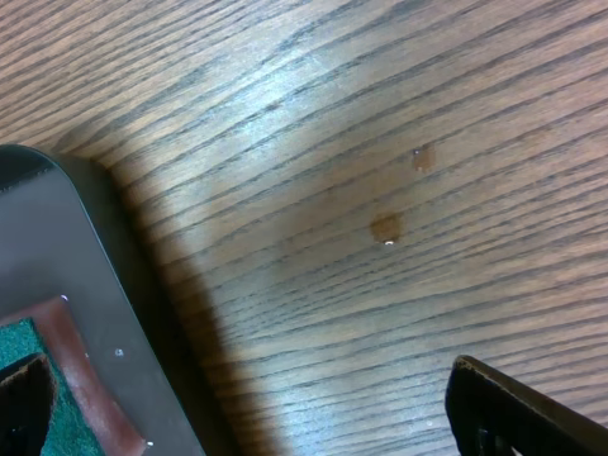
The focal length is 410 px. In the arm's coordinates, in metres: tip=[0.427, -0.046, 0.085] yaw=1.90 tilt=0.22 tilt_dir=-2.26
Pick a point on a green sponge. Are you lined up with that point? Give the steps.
Green sponge: at (3, 346)
Where the gripper would land: (273, 257)
Offset right in the picture ≈ -0.129 m
Offset up in the picture ≈ -0.048 m
Picture right, in the arm's axes = (cos(yaw), sin(yaw)) = (cos(1.90), sin(1.90)) = (-0.323, 0.946)
Picture up, in the arm's axes = (-sin(yaw), cos(yaw)) = (-0.946, -0.323)
Move = offset right · picture right + offset up · picture up = -0.129 · (-0.323, 0.946) + (-0.048) · (-0.946, -0.323) = (0.087, -0.107) m
New position = tip + move = (0.427, -0.046) + (0.087, -0.107) = (0.514, -0.153) m
Length of the move = √(0.087² + (-0.107)²) = 0.138 m
Lined up (within 0.02 m)? 0.138 ≥ 0.02, so no
